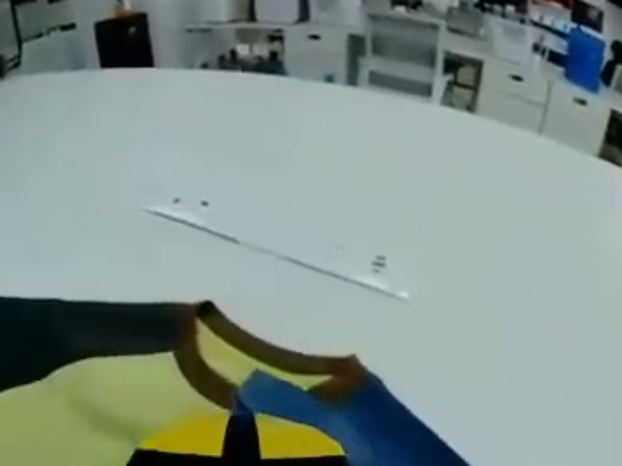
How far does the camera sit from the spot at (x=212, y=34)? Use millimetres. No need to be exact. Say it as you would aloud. two thousand five hundred ninety-two millimetres
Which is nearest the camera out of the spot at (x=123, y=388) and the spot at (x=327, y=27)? the spot at (x=123, y=388)
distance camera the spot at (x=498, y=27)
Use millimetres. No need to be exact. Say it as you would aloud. one thousand six hundred fifty-one millimetres
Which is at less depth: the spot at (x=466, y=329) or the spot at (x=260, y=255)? the spot at (x=466, y=329)
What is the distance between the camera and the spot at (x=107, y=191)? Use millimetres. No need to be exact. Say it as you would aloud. four hundred twenty-three millimetres
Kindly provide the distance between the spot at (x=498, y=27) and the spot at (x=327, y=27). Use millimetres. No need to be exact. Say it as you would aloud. nine hundred eighty-one millimetres
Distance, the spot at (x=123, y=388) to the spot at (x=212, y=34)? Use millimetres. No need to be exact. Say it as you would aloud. two thousand nine hundred sixty-four millimetres
